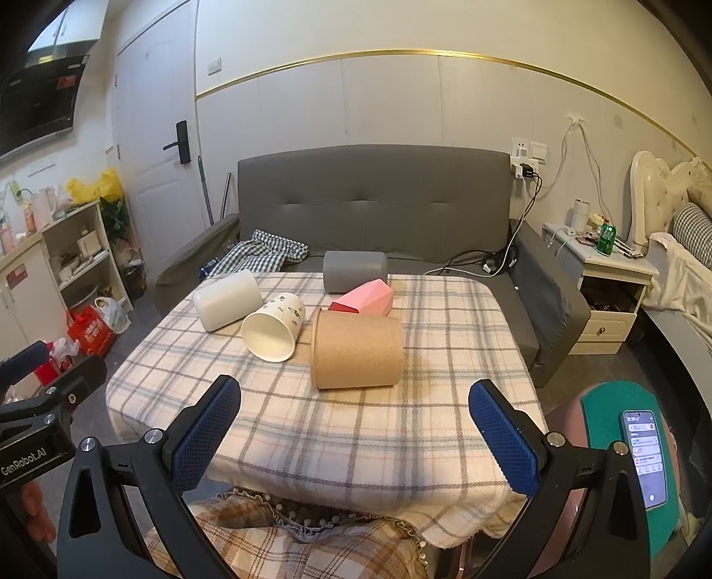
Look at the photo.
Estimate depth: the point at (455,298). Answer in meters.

About 0.441 m

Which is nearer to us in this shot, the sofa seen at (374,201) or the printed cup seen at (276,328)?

The printed cup

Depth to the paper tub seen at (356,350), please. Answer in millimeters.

About 248 mm

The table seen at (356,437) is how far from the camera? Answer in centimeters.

About 24.0 cm

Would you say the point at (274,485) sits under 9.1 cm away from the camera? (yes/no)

No

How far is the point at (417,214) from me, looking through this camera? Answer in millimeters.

About 981 mm

